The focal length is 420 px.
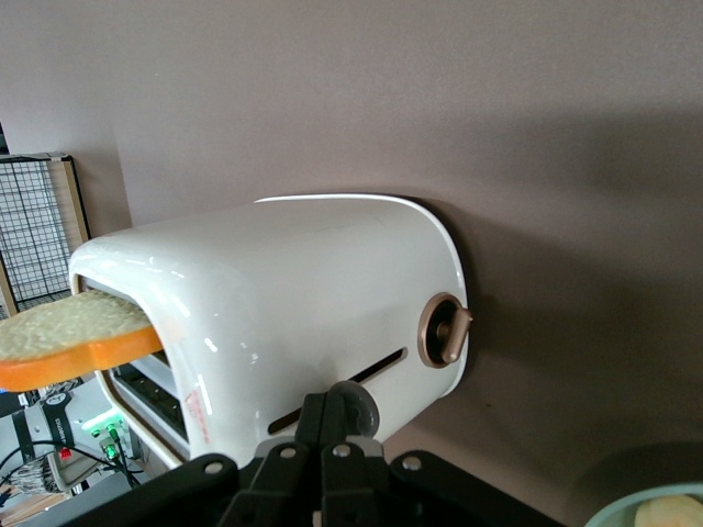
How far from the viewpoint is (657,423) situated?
0.201 meters

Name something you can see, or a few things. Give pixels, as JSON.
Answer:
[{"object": "button", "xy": [349, 404]}]

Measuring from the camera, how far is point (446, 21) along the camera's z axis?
0.225 m

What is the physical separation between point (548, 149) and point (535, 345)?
0.106m

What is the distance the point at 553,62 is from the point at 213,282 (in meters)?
0.180

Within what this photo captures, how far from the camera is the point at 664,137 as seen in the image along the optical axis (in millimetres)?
173

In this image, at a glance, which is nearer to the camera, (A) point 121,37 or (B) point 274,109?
(B) point 274,109

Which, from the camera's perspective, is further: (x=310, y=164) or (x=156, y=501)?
(x=310, y=164)

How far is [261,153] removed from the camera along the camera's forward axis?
0.370 metres

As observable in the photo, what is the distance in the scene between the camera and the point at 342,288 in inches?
7.23

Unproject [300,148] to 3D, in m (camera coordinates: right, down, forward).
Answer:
(-0.044, -0.091, 0.332)

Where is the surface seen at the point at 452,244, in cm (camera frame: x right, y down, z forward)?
(5.4, -1.1, 23.8)

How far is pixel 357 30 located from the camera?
0.877 ft

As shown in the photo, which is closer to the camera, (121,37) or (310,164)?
(310,164)

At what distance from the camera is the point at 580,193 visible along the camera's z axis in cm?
20.0

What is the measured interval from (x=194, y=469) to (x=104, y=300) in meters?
0.180

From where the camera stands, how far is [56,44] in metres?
0.696

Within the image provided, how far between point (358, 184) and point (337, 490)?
0.235 meters
